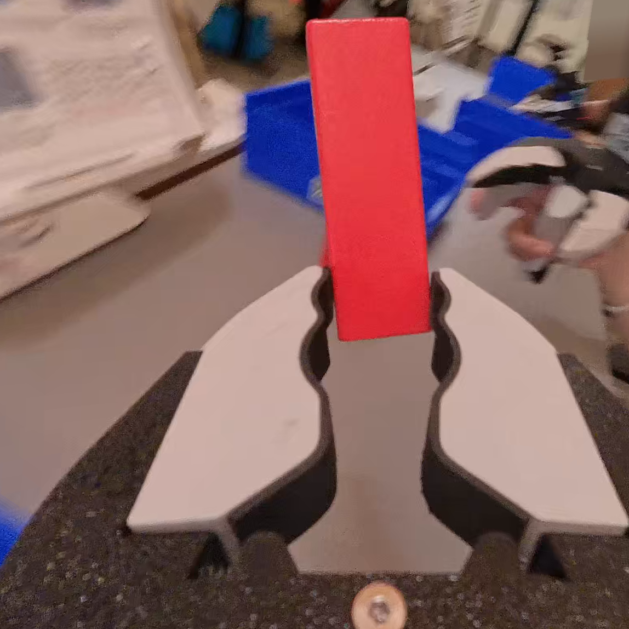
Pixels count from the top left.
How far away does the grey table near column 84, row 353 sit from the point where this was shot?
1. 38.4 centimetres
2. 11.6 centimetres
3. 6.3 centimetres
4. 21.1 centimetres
1.
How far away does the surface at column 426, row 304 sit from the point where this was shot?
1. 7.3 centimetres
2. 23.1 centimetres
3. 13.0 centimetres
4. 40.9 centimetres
3.
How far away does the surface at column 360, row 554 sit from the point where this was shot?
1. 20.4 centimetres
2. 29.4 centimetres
2.
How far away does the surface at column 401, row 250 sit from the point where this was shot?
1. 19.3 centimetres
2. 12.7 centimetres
2.
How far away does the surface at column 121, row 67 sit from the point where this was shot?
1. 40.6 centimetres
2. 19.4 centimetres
1.
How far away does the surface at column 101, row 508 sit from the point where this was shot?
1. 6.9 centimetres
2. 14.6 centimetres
1.
